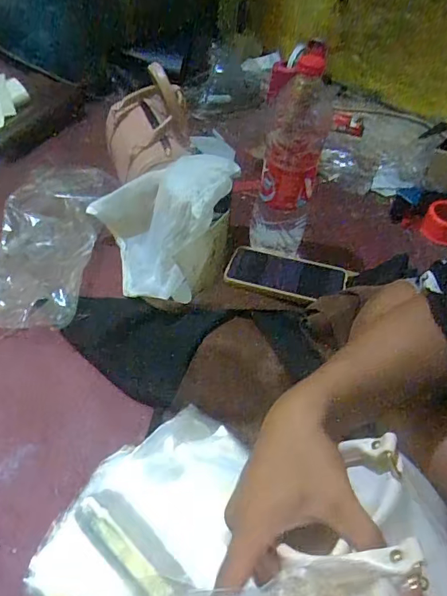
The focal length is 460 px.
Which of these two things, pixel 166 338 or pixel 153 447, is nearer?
pixel 153 447

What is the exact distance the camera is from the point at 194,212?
633mm

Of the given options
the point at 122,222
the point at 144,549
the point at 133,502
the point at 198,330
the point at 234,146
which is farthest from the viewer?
the point at 234,146

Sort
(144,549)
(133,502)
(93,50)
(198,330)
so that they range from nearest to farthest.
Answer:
(144,549)
(133,502)
(198,330)
(93,50)

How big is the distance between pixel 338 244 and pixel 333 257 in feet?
0.085

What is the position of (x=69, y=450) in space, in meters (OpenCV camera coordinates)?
(-0.188, 0.187, 0.562)

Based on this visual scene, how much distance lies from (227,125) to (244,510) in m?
0.987

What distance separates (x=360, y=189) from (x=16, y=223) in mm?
667

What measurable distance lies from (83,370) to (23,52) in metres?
0.879

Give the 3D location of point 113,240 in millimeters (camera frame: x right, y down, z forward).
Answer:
(-191, -100, 795)

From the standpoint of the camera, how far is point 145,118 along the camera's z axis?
0.836 metres

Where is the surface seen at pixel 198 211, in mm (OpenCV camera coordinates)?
(-34, -118, 625)

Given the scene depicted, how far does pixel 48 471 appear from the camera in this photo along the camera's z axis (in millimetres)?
545

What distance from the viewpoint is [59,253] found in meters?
0.749

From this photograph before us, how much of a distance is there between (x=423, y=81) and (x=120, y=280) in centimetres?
86.0

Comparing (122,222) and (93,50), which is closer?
(122,222)

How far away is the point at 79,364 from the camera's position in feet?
2.063

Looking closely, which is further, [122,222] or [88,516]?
[122,222]

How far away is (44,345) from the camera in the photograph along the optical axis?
0.635m

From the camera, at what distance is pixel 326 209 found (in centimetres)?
93.8

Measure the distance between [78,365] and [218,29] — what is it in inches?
38.81

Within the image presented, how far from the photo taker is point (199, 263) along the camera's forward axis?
25.47 inches

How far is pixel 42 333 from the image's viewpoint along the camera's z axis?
637mm
